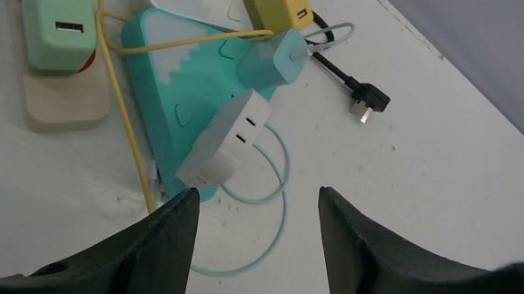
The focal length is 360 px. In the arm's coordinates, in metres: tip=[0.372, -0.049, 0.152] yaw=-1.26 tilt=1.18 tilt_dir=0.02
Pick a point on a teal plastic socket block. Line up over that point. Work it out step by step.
Teal plastic socket block: pixel (58, 19)
Where the gripper would land: (155, 207)
Gap right in the picture: about -0.079 m
Gap up in the picture: about 0.084 m
Picture right, in the arm's axes = (cos(yaw), sin(yaw)) = (cos(-1.26), sin(-1.26)) = (0.306, -0.952)
Picture up, in the arm's axes = (-sin(yaw), cos(yaw)) = (0.952, 0.306)
Move = gap right * picture right + gap up * picture up = -0.079 * (0.306, -0.952) + 0.084 * (0.952, 0.306) = (0.056, 0.101) m
Target = tip + move = (0.372, -0.049) + (0.056, 0.101) = (0.428, 0.052) m
Length of the move = sqrt(0.056^2 + 0.101^2) = 0.115 m
Lined up to begin with (within 0.02 m)? 0.115 >= 0.02, so no
